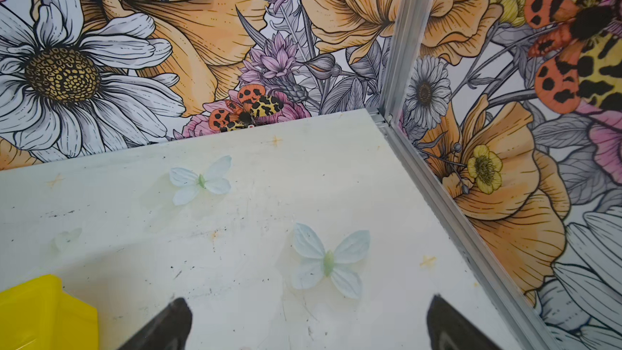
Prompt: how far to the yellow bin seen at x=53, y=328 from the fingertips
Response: 251 mm

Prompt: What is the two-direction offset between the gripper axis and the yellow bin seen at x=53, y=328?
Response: left by 214 mm, then down by 114 mm

